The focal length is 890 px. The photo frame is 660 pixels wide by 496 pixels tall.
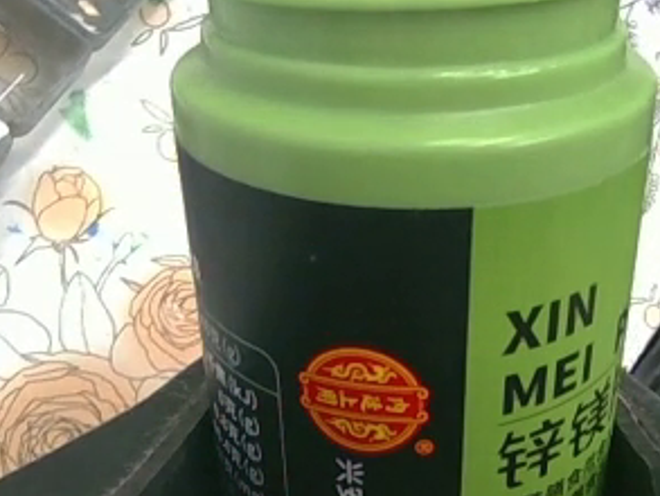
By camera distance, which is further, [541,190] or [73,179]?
[73,179]

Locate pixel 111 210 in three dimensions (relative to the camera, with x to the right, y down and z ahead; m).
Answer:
(-0.054, -0.009, 0.227)

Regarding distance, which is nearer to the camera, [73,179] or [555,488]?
[555,488]

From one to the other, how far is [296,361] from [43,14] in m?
0.152

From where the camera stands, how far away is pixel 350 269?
0.077 meters

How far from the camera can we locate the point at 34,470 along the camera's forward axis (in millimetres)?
94

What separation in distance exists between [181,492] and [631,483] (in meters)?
0.051

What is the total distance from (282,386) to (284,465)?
0.034 feet

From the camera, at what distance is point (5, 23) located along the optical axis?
0.216 meters

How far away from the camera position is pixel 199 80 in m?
0.083

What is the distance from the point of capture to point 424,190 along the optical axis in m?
0.072

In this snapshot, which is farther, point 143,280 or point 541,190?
point 143,280

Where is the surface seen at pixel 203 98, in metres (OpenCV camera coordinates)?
(-0.011, -0.013, 0.081)

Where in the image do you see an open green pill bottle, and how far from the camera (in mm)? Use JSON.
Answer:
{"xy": [417, 359], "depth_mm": 79}

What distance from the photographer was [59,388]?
8.43 inches

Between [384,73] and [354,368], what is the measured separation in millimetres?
27

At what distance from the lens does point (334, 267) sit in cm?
7.7

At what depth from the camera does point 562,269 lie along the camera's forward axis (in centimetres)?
7.8
